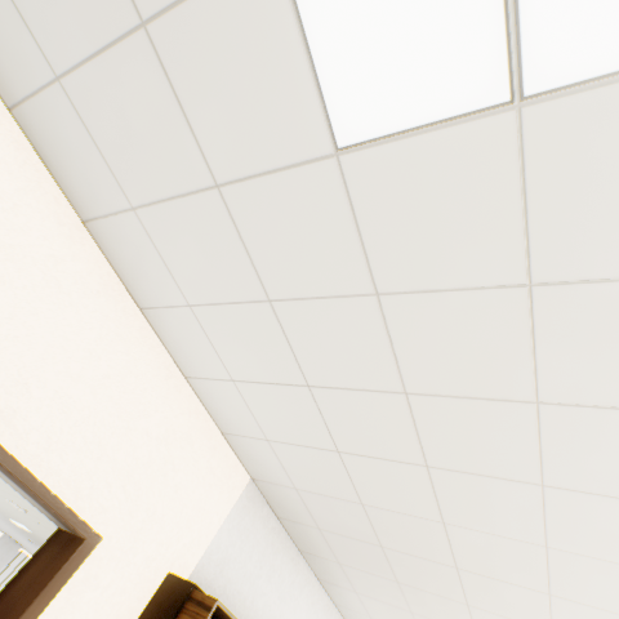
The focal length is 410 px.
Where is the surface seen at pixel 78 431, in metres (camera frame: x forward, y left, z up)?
(1.96, 1.11, -0.59)

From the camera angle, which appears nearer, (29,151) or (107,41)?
(107,41)

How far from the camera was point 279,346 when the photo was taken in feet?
6.36

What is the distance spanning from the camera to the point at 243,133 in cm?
140

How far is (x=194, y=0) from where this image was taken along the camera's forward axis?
123 centimetres

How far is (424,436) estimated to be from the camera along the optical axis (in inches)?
72.9

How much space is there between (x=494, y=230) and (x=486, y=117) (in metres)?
0.30

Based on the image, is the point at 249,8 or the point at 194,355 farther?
the point at 194,355

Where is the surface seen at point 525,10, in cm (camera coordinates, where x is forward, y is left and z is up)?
(93, -46, 63)

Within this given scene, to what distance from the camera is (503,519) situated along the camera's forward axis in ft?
6.38

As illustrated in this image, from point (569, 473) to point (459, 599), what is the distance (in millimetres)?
1681

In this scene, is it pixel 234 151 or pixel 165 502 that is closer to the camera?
pixel 234 151

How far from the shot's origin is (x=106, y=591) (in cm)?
201

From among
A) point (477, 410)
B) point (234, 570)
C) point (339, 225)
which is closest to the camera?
point (339, 225)

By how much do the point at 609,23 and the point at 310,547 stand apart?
354 centimetres

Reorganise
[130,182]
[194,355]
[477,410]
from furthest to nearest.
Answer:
[194,355]
[130,182]
[477,410]

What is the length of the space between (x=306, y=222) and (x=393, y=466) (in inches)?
53.5

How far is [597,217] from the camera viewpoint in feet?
3.52

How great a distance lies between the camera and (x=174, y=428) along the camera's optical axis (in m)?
2.42

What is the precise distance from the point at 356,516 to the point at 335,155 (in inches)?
88.6

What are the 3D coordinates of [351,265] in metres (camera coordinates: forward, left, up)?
(1.50, -0.15, 0.15)

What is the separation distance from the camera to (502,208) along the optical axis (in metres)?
1.16

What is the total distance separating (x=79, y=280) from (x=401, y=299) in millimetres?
1535
